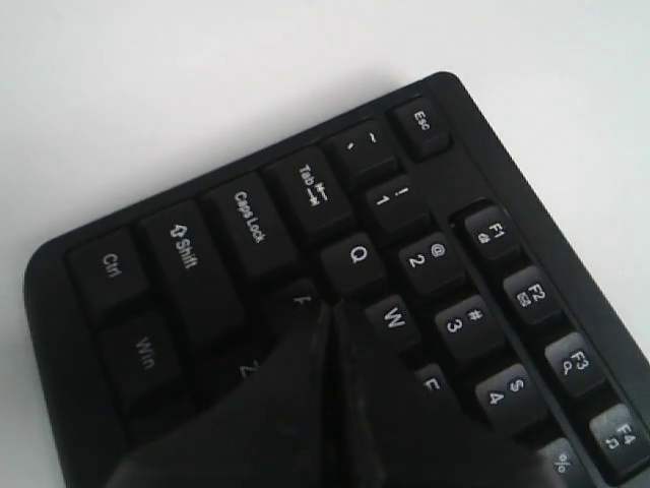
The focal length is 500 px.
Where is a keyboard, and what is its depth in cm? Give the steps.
Location: (396, 207)
Edge pixels: (24, 280), (592, 280)
Apparent size = 592 - 24 = 568 px
Real size ≈ 14.9 cm
Depth = focal length × real size / apparent size = 500 × 14.9 / 568 = 13.1 cm
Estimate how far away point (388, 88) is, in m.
0.172
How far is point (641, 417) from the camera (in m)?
0.123
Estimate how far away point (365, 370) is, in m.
0.083
